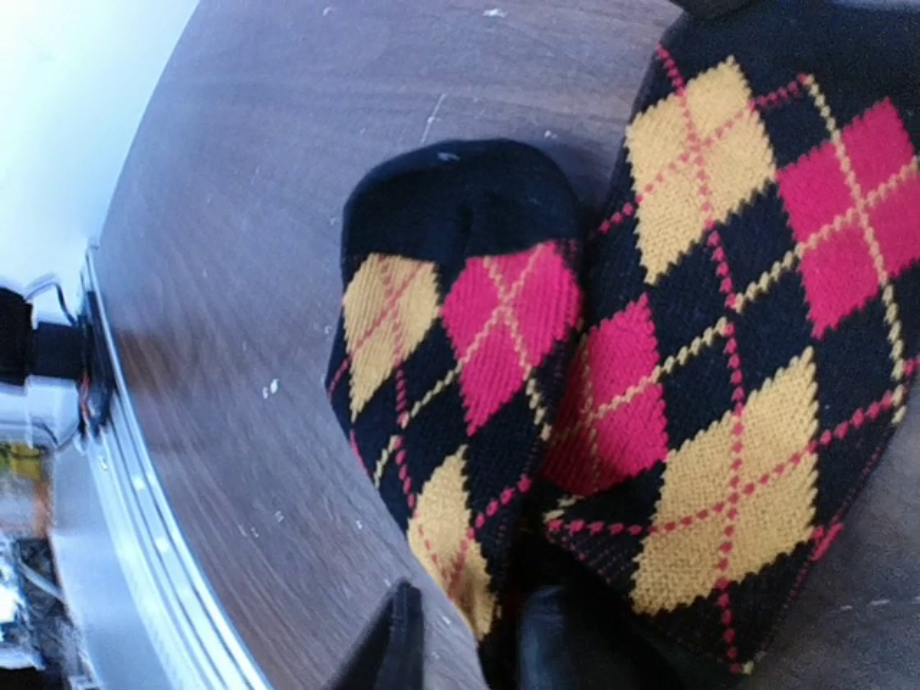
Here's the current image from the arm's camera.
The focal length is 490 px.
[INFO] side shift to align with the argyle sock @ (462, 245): left: 0.3 cm
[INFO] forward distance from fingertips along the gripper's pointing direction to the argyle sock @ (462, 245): 5.6 cm
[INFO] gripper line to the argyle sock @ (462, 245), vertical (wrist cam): up: 6.1 cm
